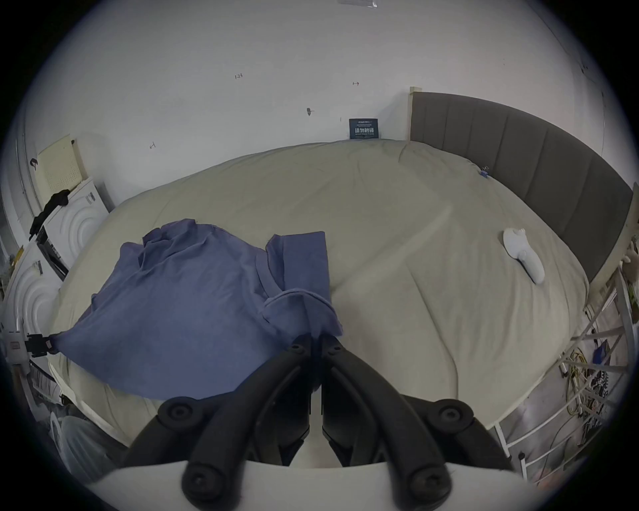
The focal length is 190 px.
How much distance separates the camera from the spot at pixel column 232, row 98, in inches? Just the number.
27.5

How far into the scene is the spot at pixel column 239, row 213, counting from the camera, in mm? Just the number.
407

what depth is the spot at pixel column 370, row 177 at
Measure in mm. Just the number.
478

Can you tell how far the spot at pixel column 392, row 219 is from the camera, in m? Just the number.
0.339

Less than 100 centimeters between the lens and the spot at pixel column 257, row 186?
yes

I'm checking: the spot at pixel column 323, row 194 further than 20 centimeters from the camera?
yes

